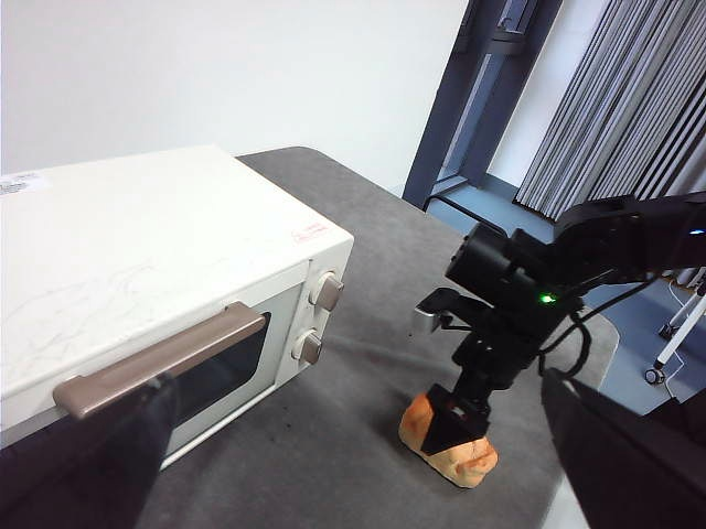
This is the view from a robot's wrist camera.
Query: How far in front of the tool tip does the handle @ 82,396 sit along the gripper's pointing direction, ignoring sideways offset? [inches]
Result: Looks like 4.9 inches.
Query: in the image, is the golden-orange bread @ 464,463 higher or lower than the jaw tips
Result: The golden-orange bread @ 464,463 is lower in the image.
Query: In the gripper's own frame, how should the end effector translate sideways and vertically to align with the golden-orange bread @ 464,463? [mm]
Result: In the gripper frame, pointing the fingers straight at the golden-orange bread @ 464,463 calls for a shift of 104 millimetres to the right and 296 millimetres down.
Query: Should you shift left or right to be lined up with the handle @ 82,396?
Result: Should be left.
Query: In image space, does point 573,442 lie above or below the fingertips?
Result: Point 573,442 appears below the fingertips in the shot.
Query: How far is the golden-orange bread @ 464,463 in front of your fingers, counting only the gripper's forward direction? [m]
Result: Roughly 0.302 metres.
